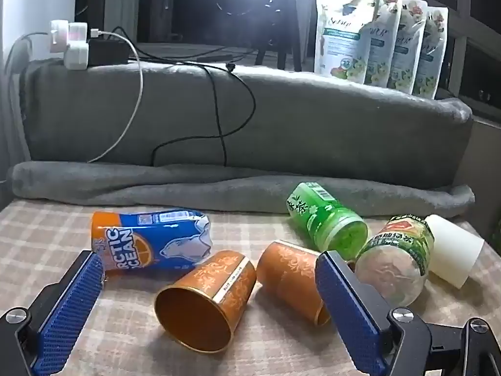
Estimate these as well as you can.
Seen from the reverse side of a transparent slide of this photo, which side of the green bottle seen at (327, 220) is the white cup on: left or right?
left

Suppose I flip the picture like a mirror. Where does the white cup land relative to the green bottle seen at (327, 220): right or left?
left

